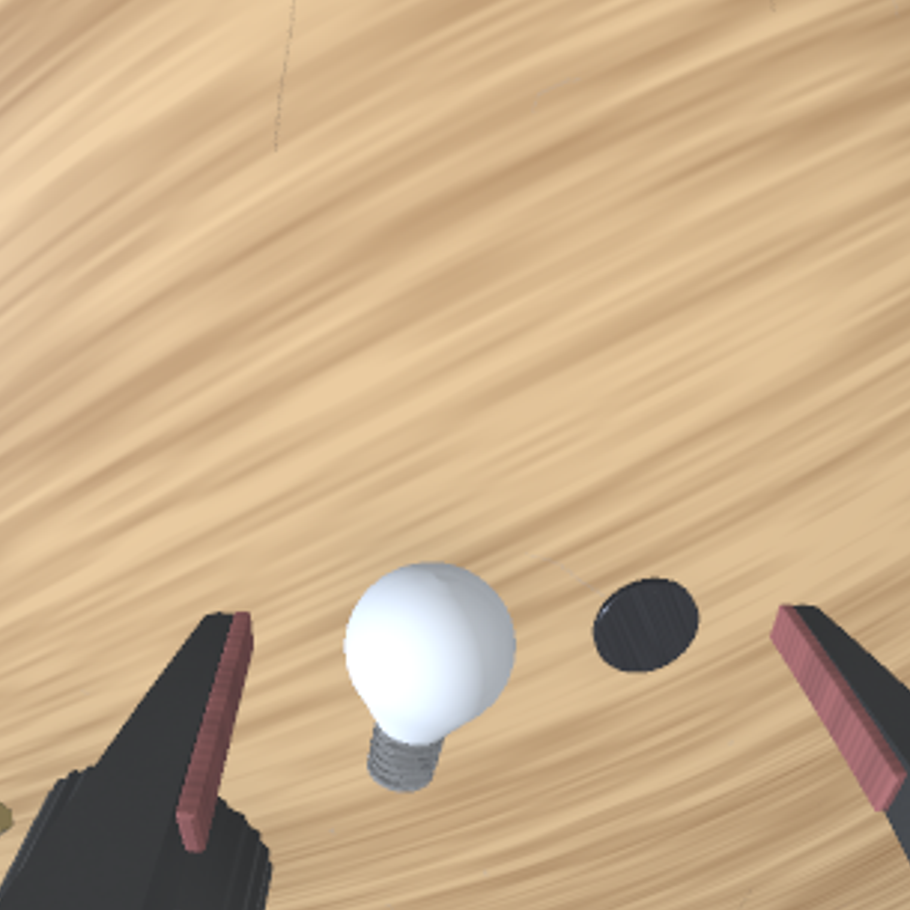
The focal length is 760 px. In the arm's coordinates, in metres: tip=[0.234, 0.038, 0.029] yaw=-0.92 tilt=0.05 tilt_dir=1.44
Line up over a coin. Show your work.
Coin: at (645, 625)
Where the gripper would land: (512, 552)
Offset right in the picture ~ 0.025 m
Offset up in the picture ~ -0.013 m
Picture right, in the arm's axes = (cos(yaw), sin(yaw)) = (cos(-0.92), sin(-0.92)) = (0.606, -0.796)
Picture up, in the arm's axes = (-sin(yaw), cos(yaw)) = (0.796, 0.606)
Move = offset right * picture right + offset up * picture up = 0.025 * (0.606, -0.796) + (-0.013) * (0.796, 0.606) = (0.005, -0.028) m
Target = tip + move = (0.234, 0.038) + (0.005, -0.028) = (0.239, 0.010) m
Distance to move = sqrt(0.005**2 + (-0.028)**2) = 0.028 m
Lined up to begin with (within 0.02 m)? 0.028 >= 0.02, so no
